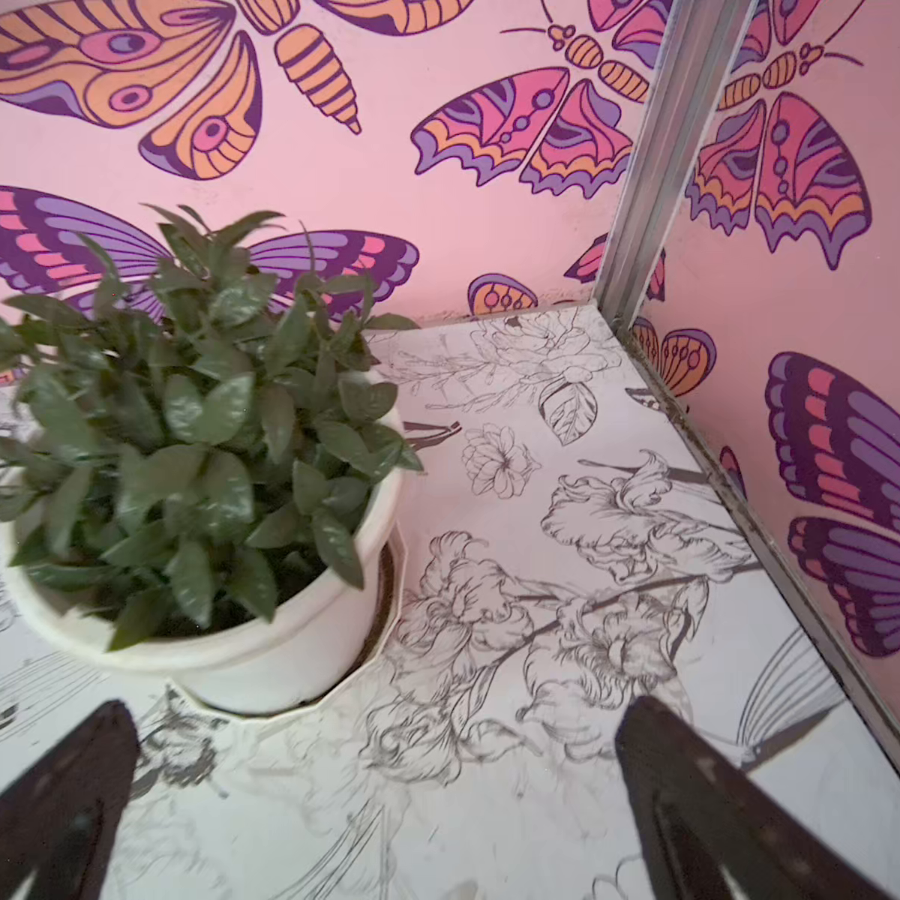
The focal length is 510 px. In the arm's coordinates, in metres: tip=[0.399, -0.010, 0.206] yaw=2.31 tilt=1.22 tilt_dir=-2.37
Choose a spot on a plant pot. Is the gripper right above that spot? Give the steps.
Plant pot: at (240, 658)
Going straight down, the gripper lands at: (411, 862)
Error right in the picture ≈ -0.051 m
Error up in the picture ≈ 0.037 m
Picture right, in the arm's axes = (cos(yaw), sin(yaw)) = (cos(2.31), sin(2.31)) = (-0.674, 0.739)
Picture up, in the arm's axes = (-sin(yaw), cos(yaw)) = (-0.739, -0.674)
Move = error right × picture right + error up × picture up = -0.051 × (-0.674, 0.739) + 0.037 × (-0.739, -0.674) = (0.007, -0.063) m
Target = tip + move = (0.399, -0.010) + (0.007, -0.063) = (0.406, -0.073) m
Length of the move = √(0.007² + (-0.063)²) = 0.063 m
Lined up (within 0.02 m)? 0.063 ≥ 0.02, so no
